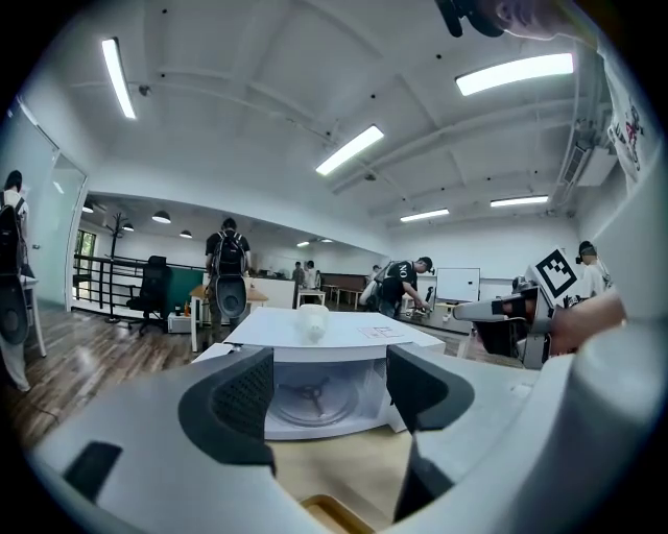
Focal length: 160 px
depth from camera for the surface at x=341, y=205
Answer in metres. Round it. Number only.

4.3

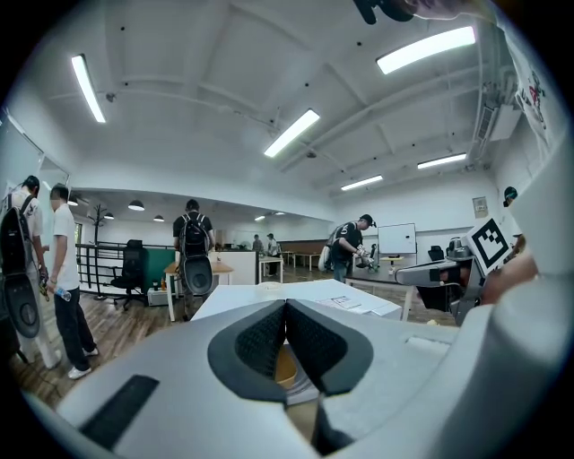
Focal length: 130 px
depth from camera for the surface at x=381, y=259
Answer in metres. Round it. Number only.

3.7

